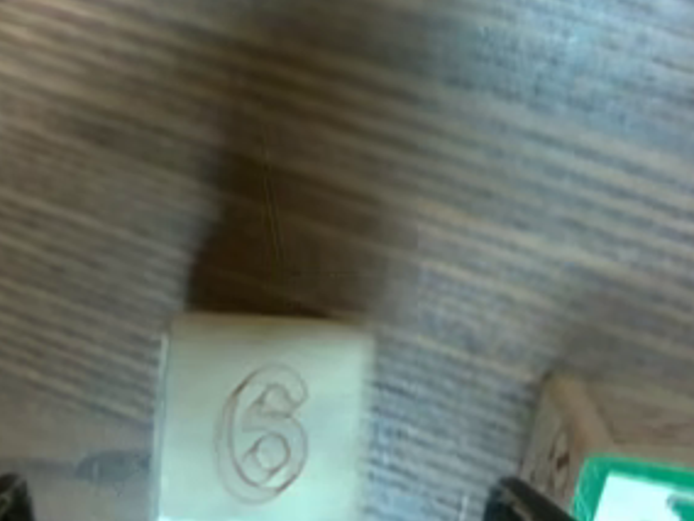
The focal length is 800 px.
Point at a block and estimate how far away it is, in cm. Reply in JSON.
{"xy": [265, 387], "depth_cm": 12.0}
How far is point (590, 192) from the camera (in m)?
0.134
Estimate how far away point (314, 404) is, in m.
0.120
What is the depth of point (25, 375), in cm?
15.9
